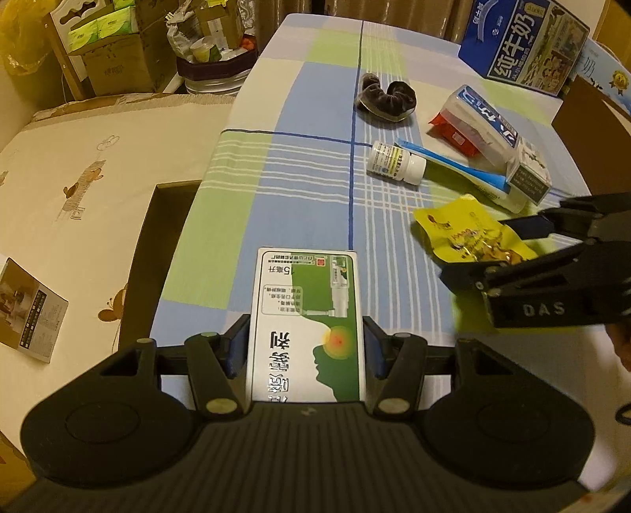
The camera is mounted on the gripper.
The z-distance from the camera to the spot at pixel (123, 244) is 49.6cm.
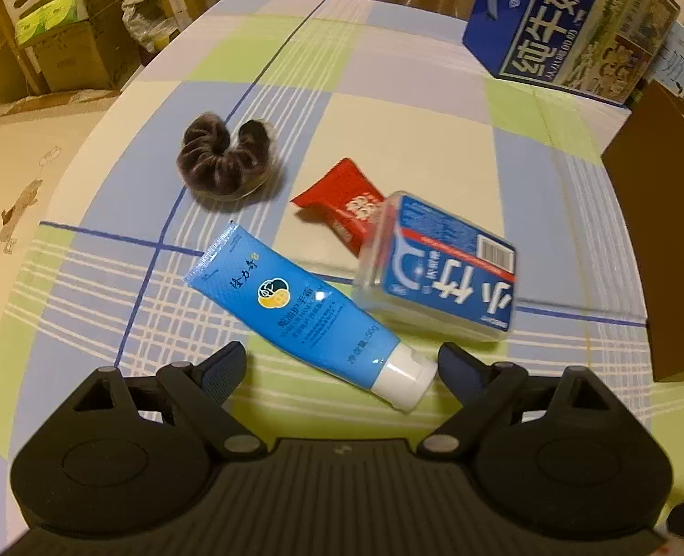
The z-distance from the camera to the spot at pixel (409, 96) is 26.7cm.
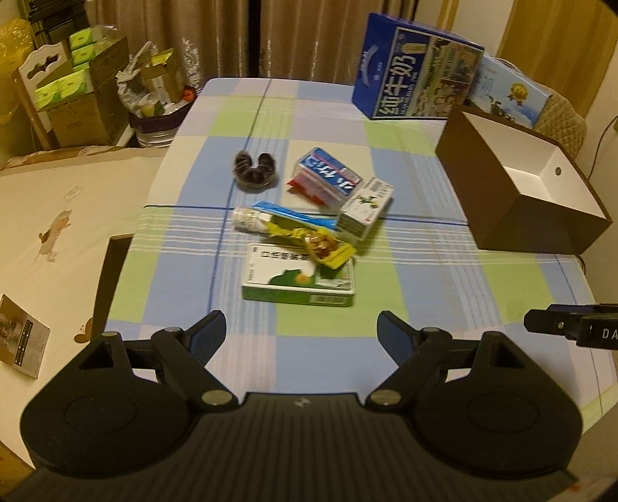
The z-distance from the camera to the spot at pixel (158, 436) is 4.3cm.
